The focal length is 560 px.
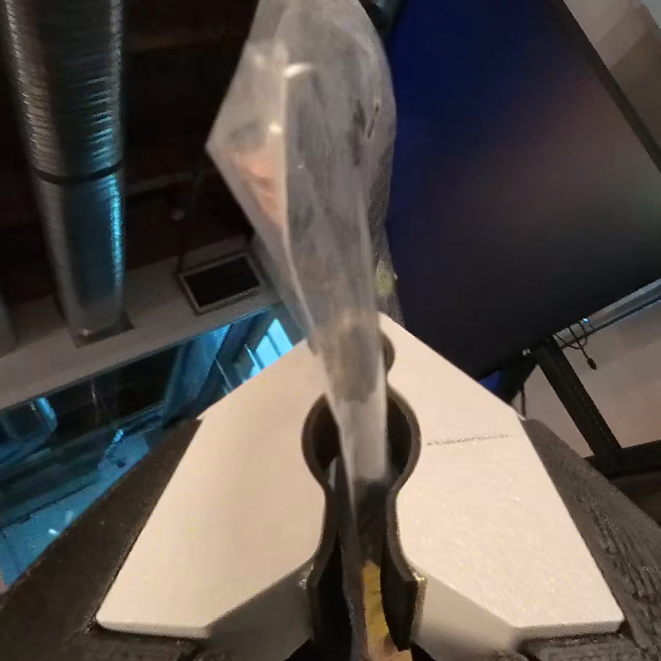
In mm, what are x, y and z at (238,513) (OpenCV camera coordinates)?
(-13, 26, 78)

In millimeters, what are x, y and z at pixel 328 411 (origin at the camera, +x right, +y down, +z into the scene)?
(0, 15, 101)

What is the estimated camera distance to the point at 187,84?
367.2 centimetres

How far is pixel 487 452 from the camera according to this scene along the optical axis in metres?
0.087

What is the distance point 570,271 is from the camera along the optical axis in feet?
4.455

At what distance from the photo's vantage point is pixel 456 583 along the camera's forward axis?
0.066m

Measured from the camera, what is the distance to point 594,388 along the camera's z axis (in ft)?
10.416

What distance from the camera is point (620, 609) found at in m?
0.062

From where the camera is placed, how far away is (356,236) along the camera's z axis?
0.262ft

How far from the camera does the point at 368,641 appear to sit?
0.358 ft

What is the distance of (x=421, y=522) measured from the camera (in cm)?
7.5
